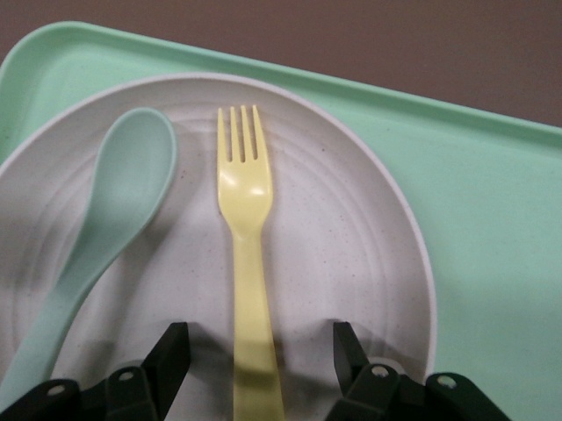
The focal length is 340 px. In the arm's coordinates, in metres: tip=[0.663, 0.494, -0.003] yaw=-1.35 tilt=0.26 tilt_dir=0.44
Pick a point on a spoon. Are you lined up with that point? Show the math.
Spoon: pixel (135, 164)
Spot straight below the gripper: (260, 335)
Offset right in the image ≈ -0.053 m
Offset up in the image ≈ 0.080 m
Image right, in the arm's axes = (cos(yaw), sin(yaw)) = (cos(-1.35), sin(-1.35)) = (0.219, -0.976)
Image up, in the arm's axes = (-sin(yaw), cos(yaw)) = (0.976, 0.219)
Move = offset right × image right + offset up × image up = -0.053 × (0.219, -0.976) + 0.080 × (0.976, 0.219) = (0.066, 0.069) m
Goal = tip + move = (0.663, 0.494) + (0.066, 0.069) = (0.729, 0.563) m
Distance to move = √(0.066² + 0.069²) = 0.095 m
Lined up (within 0.02 m)? 0.095 ≥ 0.02, so no
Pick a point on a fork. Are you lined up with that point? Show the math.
Fork: pixel (244, 189)
Spot straight below the gripper: (260, 335)
Offset right in the image ≈ -0.004 m
Offset up in the image ≈ 0.068 m
Image right, in the arm's axes = (cos(yaw), sin(yaw)) = (cos(-1.35), sin(-1.35)) = (0.219, -0.976)
Image up, in the arm's axes = (-sin(yaw), cos(yaw)) = (0.976, 0.219)
Move = offset right × image right + offset up × image up = -0.004 × (0.219, -0.976) + 0.068 × (0.976, 0.219) = (0.065, 0.019) m
Goal = tip + move = (0.663, 0.494) + (0.065, 0.019) = (0.728, 0.513) m
Distance to move = √(0.065² + 0.019²) = 0.068 m
Lined up (within 0.02 m)? 0.068 ≥ 0.02, so no
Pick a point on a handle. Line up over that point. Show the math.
Handle: pixel (258, 401)
Spot straight below the gripper: (260, 335)
Offset right in the image ≈ 0.001 m
Offset up in the image ≈ -0.023 m
Image right, in the arm's axes = (cos(yaw), sin(yaw)) = (cos(-1.35), sin(-1.35)) = (0.219, -0.976)
Image up, in the arm's axes = (-sin(yaw), cos(yaw)) = (0.976, 0.219)
Move = offset right × image right + offset up × image up = 0.001 × (0.219, -0.976) + (-0.023) × (0.976, 0.219) = (-0.022, -0.006) m
Goal = tip + move = (0.663, 0.494) + (-0.022, -0.006) = (0.641, 0.488) m
Distance to move = √((-0.022)² + (-0.006)²) = 0.023 m
Lined up already (within 0.02 m)? 0.023 ≥ 0.02, so no
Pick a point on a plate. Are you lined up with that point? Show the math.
Plate: pixel (346, 258)
Spot straight below the gripper: (260, 335)
Offset right in the image ≈ 0.041 m
Offset up in the image ≈ 0.036 m
Image right, in the arm's axes = (cos(yaw), sin(yaw)) = (cos(-1.35), sin(-1.35)) = (0.219, -0.976)
Image up, in the arm's axes = (-sin(yaw), cos(yaw)) = (0.976, 0.219)
Move = offset right × image right + offset up × image up = 0.041 × (0.219, -0.976) + 0.036 × (0.976, 0.219) = (0.044, -0.032) m
Goal = tip + move = (0.663, 0.494) + (0.044, -0.032) = (0.707, 0.462) m
Distance to move = √(0.044² + (-0.032)²) = 0.054 m
Lined up (within 0.02 m)? 0.054 ≥ 0.02, so no
